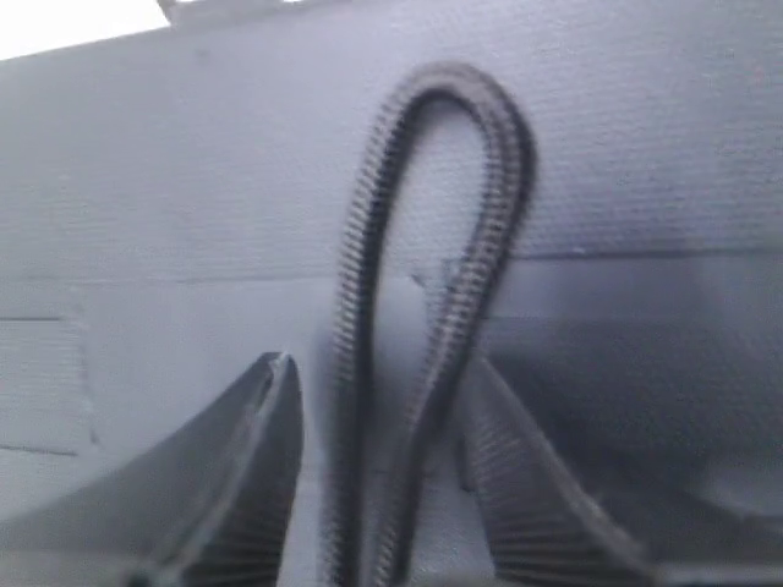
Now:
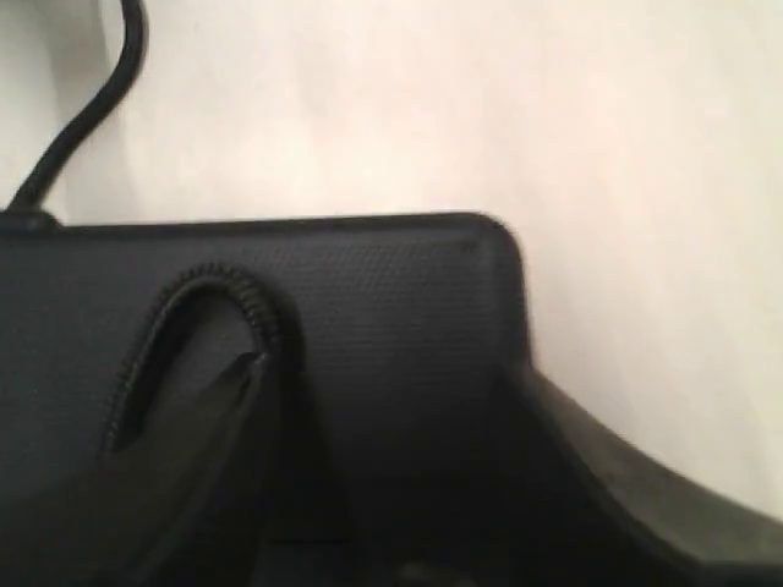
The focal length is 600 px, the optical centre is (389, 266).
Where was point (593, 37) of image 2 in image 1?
out of view
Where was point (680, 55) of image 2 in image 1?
out of view
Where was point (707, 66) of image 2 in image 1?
out of view
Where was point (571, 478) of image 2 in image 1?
on the gripper
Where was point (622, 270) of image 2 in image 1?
out of view
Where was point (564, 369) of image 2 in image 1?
out of view
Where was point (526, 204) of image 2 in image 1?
out of view
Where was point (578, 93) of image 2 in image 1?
out of view
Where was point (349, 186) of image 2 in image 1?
out of view
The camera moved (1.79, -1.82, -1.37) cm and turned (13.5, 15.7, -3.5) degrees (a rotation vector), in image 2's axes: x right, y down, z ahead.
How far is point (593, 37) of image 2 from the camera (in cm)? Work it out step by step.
Match in image 1: out of view, so can't triangulate
Depth by eye ≈ 20.1 cm
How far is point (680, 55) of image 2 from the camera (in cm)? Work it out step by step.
Match in image 1: out of view, so can't triangulate
Depth by eye ≈ 19.8 cm
